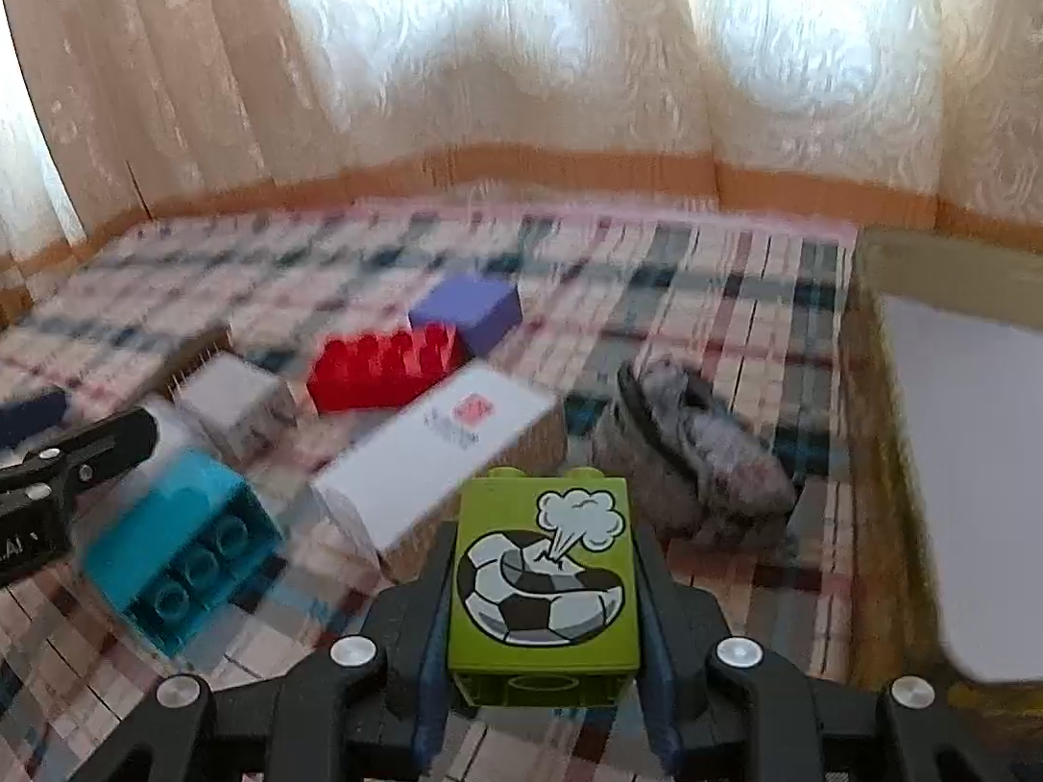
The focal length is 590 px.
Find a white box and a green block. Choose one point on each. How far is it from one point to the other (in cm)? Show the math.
White box: at (391, 486), depth ≈ 17.2 cm
Green block: at (545, 616), depth ≈ 9.1 cm
Offset in the image plane ≈ 4.6 cm
Depth offset = 17.2 - 9.1 = 8.1 cm
Straight-line distance = √(offset in the image plane² + depth offset²) = √(4.6² + 8.1²) = 9.3 cm
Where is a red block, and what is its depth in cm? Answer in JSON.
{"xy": [370, 369], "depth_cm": 23.6}
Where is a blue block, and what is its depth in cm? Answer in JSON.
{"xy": [199, 533], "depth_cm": 16.6}
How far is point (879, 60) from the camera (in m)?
0.243
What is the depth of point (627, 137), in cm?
34.1
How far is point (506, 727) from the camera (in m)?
0.134
